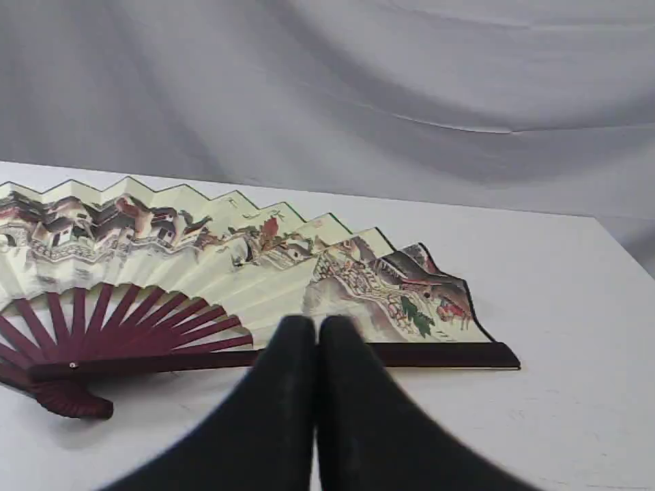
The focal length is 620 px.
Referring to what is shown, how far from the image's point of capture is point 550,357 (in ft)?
1.58

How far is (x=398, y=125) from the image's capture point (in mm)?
1468

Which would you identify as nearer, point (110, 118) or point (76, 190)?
point (76, 190)

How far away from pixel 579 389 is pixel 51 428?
1.153ft

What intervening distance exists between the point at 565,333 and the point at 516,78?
3.435 feet

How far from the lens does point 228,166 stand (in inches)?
59.15

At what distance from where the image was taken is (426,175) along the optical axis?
60.04 inches

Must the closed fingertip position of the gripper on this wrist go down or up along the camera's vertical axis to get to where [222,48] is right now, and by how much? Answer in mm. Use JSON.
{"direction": "up", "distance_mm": 471}

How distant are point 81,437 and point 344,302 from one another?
0.670 feet

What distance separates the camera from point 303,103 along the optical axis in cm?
144.1

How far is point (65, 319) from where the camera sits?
442mm

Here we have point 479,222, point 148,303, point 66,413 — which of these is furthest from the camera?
point 479,222

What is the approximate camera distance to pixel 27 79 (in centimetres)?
139.3

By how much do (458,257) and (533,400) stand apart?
0.627 feet

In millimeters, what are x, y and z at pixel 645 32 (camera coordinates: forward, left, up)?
(1379, -709, 476)

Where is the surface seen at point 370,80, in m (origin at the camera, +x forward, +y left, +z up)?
(1.420, -0.099, 0.383)

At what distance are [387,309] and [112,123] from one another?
1.17 meters

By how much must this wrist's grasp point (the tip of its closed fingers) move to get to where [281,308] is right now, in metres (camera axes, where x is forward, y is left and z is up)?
(0.339, 0.032, -0.023)

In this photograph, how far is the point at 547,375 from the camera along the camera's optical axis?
46.2 centimetres

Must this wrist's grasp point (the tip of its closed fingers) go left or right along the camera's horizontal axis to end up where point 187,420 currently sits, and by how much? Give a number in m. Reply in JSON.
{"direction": "left", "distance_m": 0.083}

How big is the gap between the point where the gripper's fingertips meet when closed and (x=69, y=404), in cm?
28.6

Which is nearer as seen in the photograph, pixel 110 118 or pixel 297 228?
pixel 297 228

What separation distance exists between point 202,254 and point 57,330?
0.458 feet

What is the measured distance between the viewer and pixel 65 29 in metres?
1.35

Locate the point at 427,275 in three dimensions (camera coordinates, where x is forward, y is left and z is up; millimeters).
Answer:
(525, -84, -26)

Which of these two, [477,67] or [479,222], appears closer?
[479,222]

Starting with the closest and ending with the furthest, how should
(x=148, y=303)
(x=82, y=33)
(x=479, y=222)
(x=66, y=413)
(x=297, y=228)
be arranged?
(x=66, y=413), (x=148, y=303), (x=297, y=228), (x=479, y=222), (x=82, y=33)
